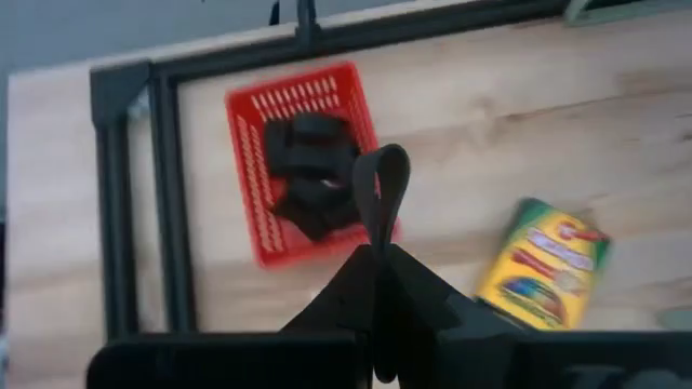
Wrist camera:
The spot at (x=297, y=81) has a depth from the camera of 29.9 cm.
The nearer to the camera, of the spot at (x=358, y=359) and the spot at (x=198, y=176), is the spot at (x=358, y=359).
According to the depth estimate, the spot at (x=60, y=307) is 31.5 cm from the camera.
